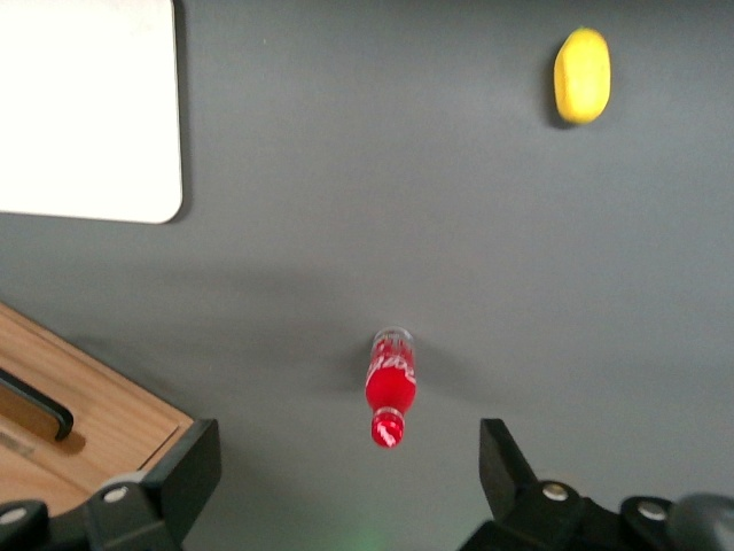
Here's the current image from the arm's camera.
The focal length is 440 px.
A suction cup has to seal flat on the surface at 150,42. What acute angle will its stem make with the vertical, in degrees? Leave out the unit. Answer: 1
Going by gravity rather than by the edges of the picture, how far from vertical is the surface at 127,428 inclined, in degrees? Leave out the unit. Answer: 1
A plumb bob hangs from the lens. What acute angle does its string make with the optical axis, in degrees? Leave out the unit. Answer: 15
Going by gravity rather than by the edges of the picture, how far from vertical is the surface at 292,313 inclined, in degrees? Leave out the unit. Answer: 90
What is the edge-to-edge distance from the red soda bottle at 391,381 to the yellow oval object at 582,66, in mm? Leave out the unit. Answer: 286
